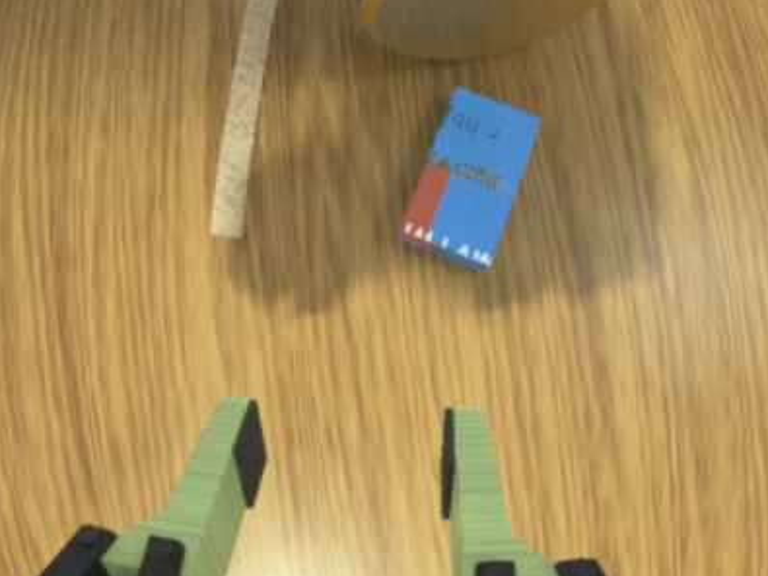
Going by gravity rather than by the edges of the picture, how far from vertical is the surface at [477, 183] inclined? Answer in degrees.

90

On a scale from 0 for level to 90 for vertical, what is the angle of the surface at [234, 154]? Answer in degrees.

0

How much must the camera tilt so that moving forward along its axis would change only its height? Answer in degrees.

4

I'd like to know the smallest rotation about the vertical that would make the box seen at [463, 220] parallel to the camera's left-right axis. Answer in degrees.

68

